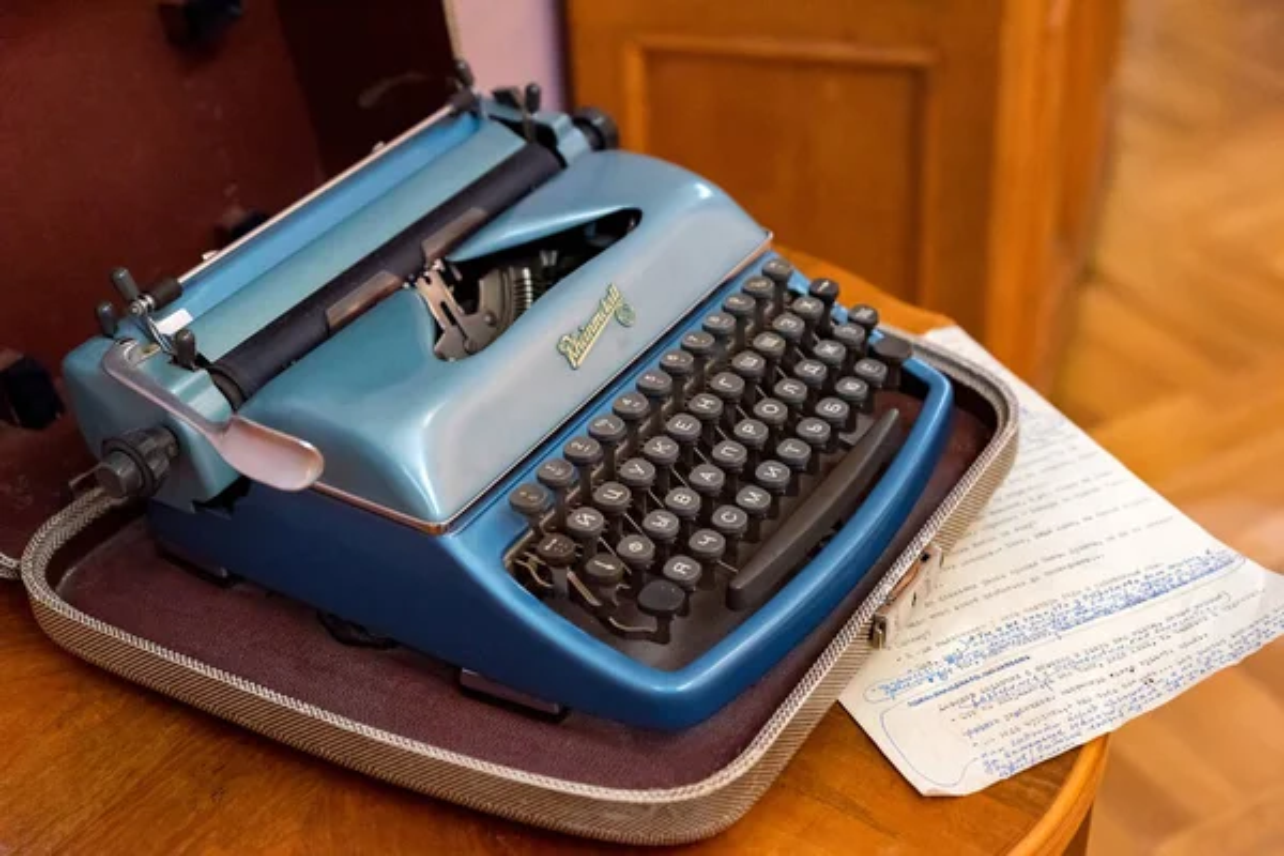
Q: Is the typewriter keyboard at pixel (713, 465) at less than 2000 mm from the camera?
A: yes
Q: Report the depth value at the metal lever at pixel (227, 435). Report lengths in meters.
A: 0.802 m
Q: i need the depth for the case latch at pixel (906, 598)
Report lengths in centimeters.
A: 86.1 cm
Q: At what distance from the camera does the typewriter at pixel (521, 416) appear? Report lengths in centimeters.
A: 83.8 cm
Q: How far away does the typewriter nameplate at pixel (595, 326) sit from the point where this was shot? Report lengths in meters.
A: 0.875 m
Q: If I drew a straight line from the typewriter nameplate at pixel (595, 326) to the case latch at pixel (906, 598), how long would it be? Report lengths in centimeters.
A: 17.0 cm
